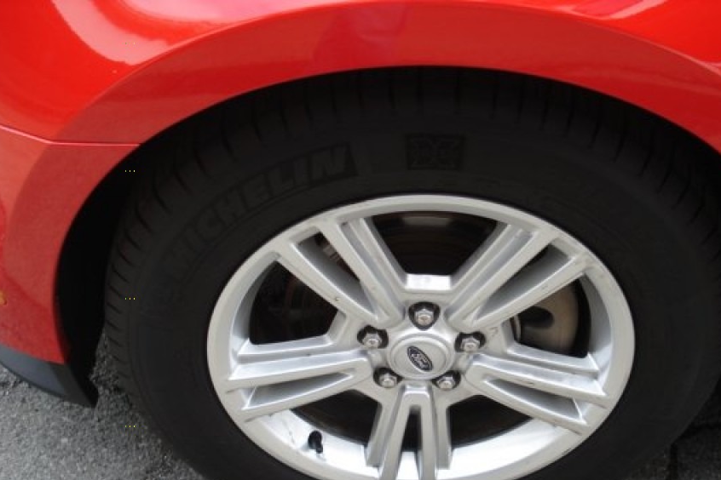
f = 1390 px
(1) What width must the gripper clear to close on the wheel center cap?
Solution: 0.07 m.
(2) Distance of the silver alloy wheel at 420,351 from the lens?
Solution: 1.52 m.
(3) How much distance separates the camera from the black tire?
Solution: 1.37 m.
